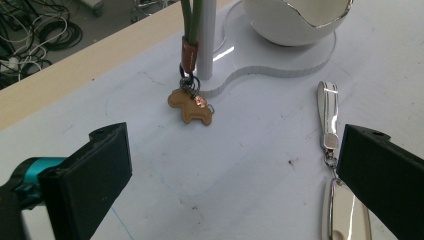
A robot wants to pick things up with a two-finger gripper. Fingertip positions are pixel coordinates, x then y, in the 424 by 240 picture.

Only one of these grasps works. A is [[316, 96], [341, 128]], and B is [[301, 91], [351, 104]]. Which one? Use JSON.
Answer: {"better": "B", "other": "finger_hits_object"}

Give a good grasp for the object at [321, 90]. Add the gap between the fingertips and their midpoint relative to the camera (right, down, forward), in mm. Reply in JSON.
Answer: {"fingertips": [[311, 107], [344, 110]], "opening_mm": 39, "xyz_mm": [141, -13, 264]}

